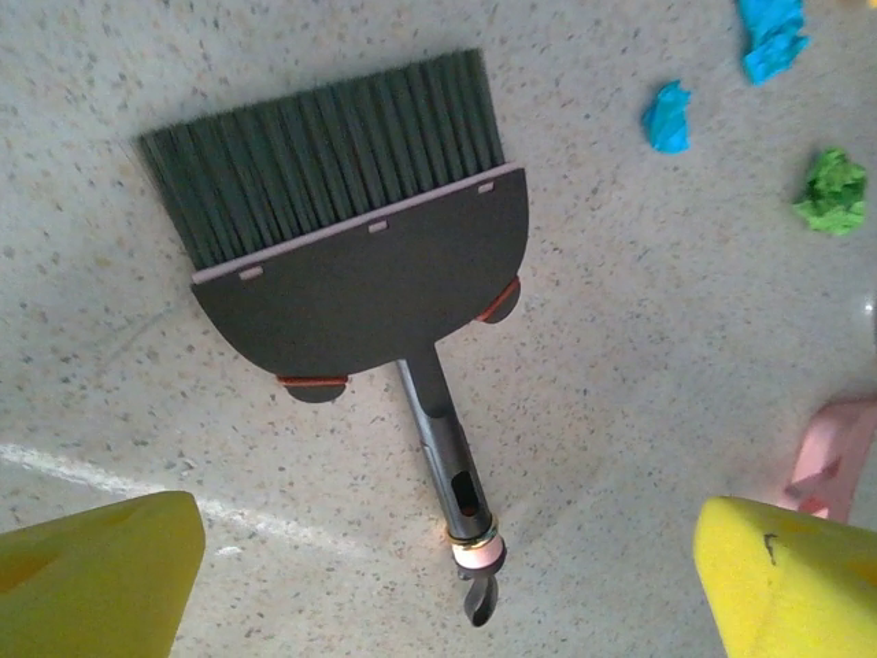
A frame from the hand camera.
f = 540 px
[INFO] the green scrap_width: 4 cm.
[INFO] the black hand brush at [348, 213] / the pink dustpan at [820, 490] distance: 42 cm.
